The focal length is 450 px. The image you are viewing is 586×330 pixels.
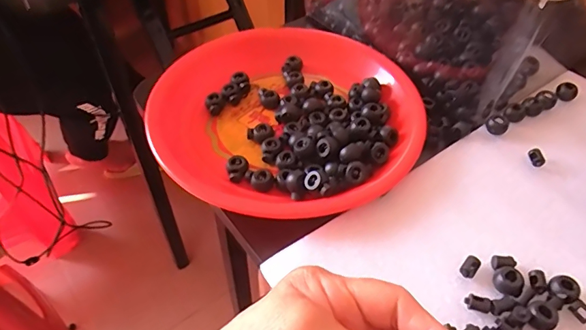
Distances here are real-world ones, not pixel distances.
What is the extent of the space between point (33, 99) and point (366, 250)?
82.0 cm

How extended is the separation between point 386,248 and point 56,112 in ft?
2.759

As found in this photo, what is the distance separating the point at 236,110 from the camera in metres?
0.415

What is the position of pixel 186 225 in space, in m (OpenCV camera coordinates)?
(-0.276, 0.156, 1.168)

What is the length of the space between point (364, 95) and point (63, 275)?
101.9 centimetres

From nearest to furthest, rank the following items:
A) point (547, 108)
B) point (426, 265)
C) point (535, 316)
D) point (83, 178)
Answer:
1. point (535, 316)
2. point (426, 265)
3. point (547, 108)
4. point (83, 178)

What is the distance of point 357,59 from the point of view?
46.5cm

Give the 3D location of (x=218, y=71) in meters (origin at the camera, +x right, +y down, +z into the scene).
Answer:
(-0.071, -0.089, 0.430)

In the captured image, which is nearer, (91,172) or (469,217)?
(469,217)

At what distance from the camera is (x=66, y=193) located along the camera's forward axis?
1.255 meters

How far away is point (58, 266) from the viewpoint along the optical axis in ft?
3.685

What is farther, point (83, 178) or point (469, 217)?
point (83, 178)

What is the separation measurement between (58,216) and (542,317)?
36.87 inches

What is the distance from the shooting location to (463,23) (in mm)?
442

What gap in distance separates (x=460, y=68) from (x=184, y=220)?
35.27 inches

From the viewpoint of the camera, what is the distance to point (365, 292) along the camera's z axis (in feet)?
0.751

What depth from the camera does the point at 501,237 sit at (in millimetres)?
319

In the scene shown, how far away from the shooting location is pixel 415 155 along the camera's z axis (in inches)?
14.05

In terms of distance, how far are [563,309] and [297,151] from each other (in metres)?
0.207

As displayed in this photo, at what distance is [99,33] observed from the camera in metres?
0.717

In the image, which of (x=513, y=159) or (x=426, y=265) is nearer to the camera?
(x=426, y=265)

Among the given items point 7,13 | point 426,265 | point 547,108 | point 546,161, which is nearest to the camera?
point 426,265

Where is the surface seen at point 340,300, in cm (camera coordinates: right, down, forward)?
(2.4, 6.8, 22.6)
